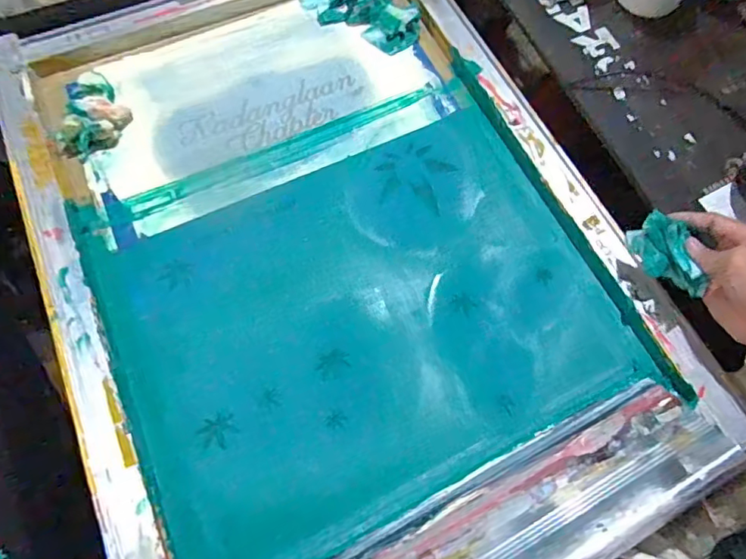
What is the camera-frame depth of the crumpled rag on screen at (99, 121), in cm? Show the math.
Edges: (84, 73), (84, 160)
Real span parallel to the image plane ≈ 9.6 cm
Span in pixels = 160 - 73 = 87 px
Focal length ≈ 540 px
Depth = focal length * real span / span in pixels = 540 * 9.6 / 87 = 59.6 cm
